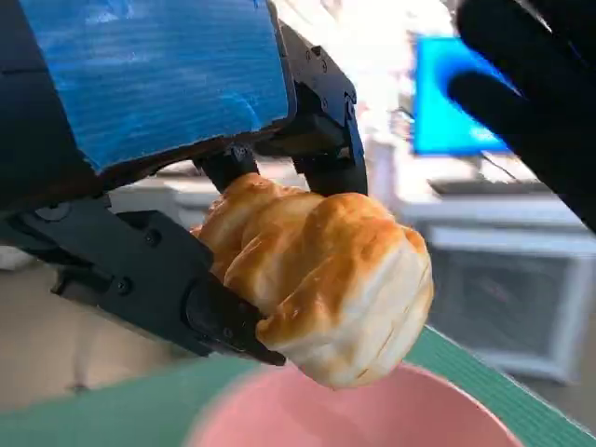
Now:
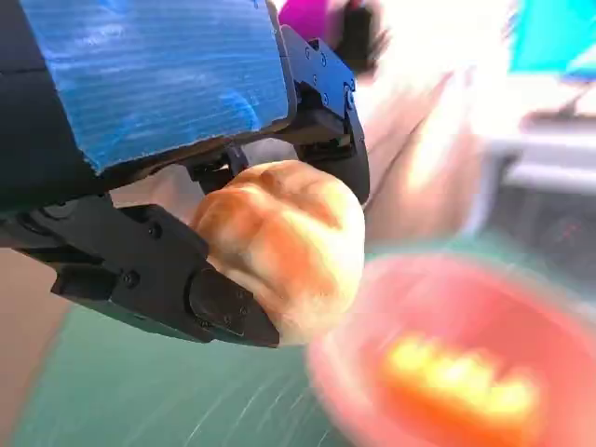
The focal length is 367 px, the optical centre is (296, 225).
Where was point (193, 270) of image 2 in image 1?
on the gripper
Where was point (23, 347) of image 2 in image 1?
out of view
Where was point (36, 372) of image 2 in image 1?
out of view
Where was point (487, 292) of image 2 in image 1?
[407, 380]
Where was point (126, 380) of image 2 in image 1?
out of view
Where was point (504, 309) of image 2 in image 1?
[426, 399]
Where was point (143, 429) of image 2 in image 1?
out of view
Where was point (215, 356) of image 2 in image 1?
out of view
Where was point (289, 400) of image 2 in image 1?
out of view
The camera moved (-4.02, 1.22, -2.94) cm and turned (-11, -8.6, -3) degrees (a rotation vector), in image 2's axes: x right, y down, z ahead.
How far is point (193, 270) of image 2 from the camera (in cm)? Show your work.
Match in image 1: it moves with the camera, so can't triangulate
Depth by eye ≈ 9.2 cm
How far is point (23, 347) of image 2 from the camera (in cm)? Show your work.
Match in image 1: out of view, so can't triangulate
Depth by eye ≈ 37.4 cm
